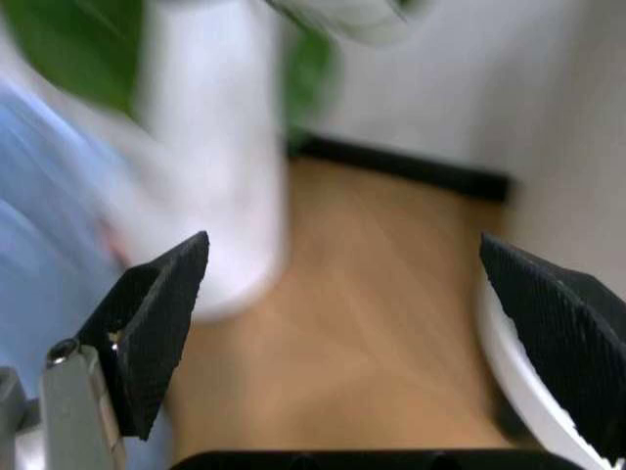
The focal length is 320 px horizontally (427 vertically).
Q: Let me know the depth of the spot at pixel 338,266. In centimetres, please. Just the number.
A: 67.9
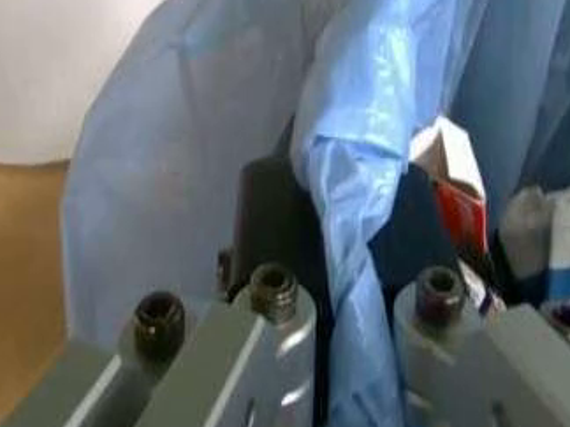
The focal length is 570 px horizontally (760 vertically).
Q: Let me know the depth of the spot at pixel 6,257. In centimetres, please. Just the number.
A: 45.1
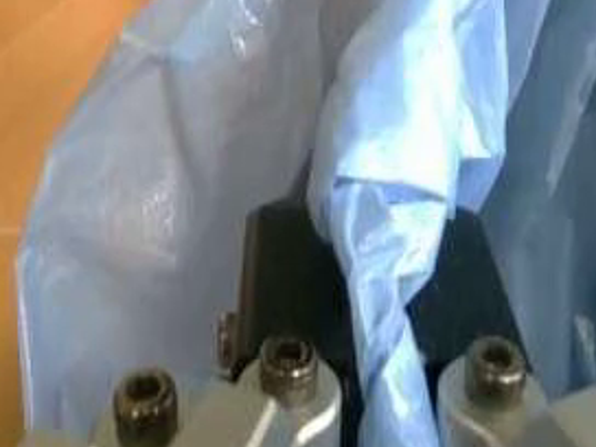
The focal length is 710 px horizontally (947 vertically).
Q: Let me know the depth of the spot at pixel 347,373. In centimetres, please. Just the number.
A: 10.2
